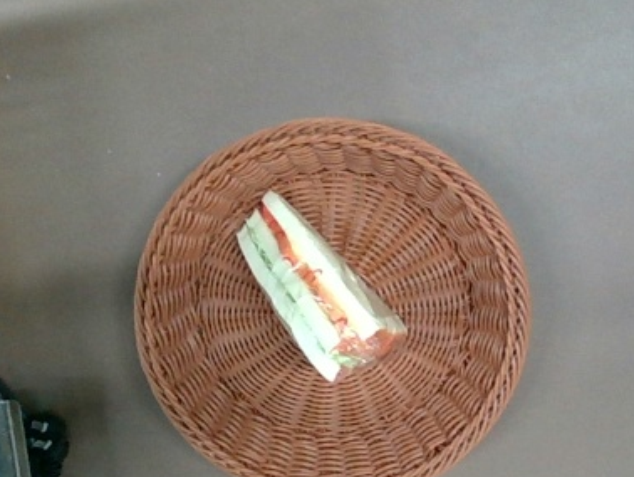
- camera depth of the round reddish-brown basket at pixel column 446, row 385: 514 mm.
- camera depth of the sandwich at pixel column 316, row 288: 429 mm.
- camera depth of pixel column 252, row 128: 518 mm.
